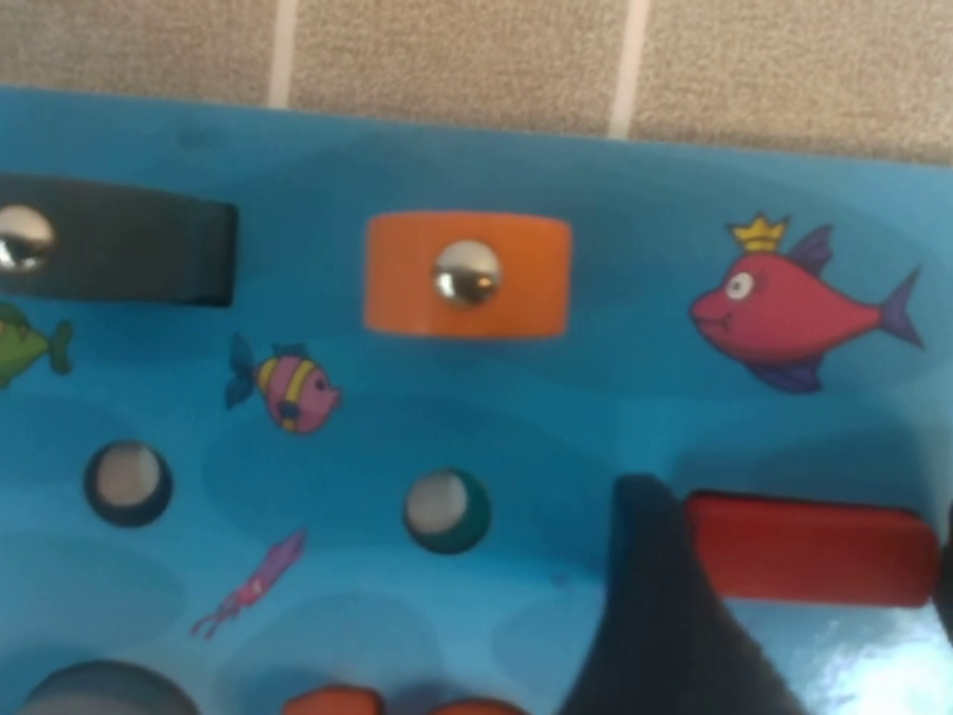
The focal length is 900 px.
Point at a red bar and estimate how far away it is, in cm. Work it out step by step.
Position in the image: (772, 550)
Edge pixels: (806, 600), (815, 503)
Size in the image = √((815 - 806)² + (600 - 503)²) = 97 px
True size ≈ 1.3 cm
Distance from the camera = focal length × true size / size in the image = 900 × 1.3 / 97 = 12.1 cm
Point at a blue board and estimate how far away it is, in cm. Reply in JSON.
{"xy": [544, 417], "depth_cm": 12.7}
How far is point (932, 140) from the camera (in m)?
0.126
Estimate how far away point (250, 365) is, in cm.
12.8
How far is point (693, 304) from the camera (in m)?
0.125
